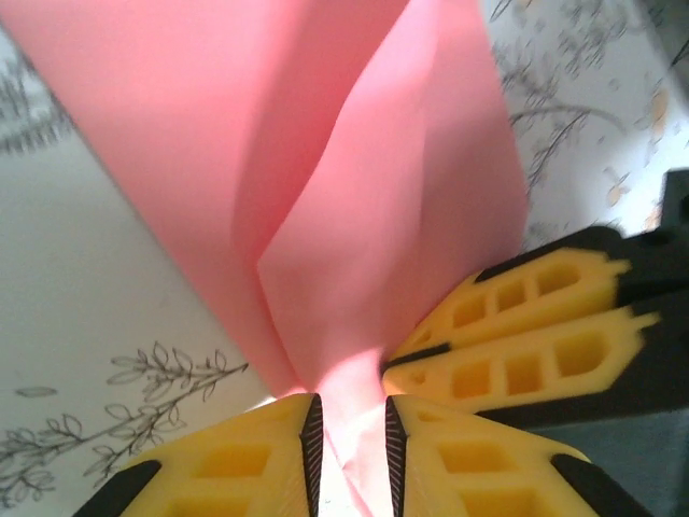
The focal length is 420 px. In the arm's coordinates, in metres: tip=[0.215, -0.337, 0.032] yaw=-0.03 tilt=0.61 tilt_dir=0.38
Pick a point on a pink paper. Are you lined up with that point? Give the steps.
Pink paper: at (355, 215)
Where the gripper would land if it went straight down: (322, 383)
Gap right in the image ≈ 0.010 m
Gap up in the image ≈ 0.042 m
Image right, in the arm's axes = (cos(yaw), sin(yaw)) = (cos(-0.03), sin(-0.03)) = (1.000, -0.030)
Image up, in the arm's axes = (-sin(yaw), cos(yaw)) = (0.030, 1.000)
Move = gap right · image right + gap up · image up = 0.010 · (1.000, -0.030) + 0.042 · (0.030, 1.000) = (0.011, 0.042) m
Goal = tip + move = (0.215, -0.337) + (0.011, 0.042) = (0.226, -0.295) m
Distance to move = √(0.011² + 0.042²) = 0.043 m
Lined up (within 0.02 m)? 0.043 ≥ 0.02, so no
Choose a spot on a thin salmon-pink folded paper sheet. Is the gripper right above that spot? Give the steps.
Thin salmon-pink folded paper sheet: at (367, 195)
Where the gripper would land if it went straight down: (322, 383)
Gap right in the image ≈ 0.013 m
Gap up in the image ≈ 0.046 m
Image right, in the arm's axes = (cos(yaw), sin(yaw)) = (cos(-0.03), sin(-0.03)) = (1.000, -0.030)
Image up, in the arm's axes = (-sin(yaw), cos(yaw)) = (0.030, 1.000)
Move = gap right · image right + gap up · image up = 0.013 · (1.000, -0.030) + 0.046 · (0.030, 1.000) = (0.014, 0.046) m
Goal = tip + move = (0.215, -0.337) + (0.014, 0.046) = (0.229, -0.291) m
Distance to move = √(0.014² + 0.046²) = 0.048 m
Lined up (within 0.02 m)? 0.048 ≥ 0.02, so no
